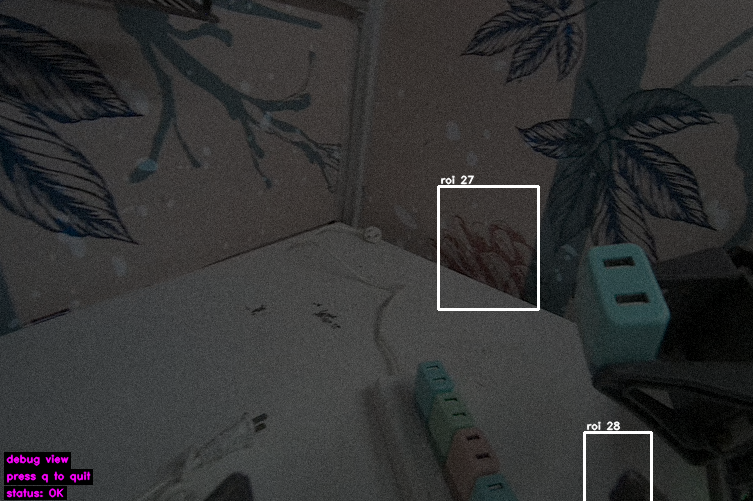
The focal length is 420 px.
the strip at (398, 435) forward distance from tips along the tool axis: 216 millimetres.
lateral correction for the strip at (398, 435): Left by 27 millimetres.
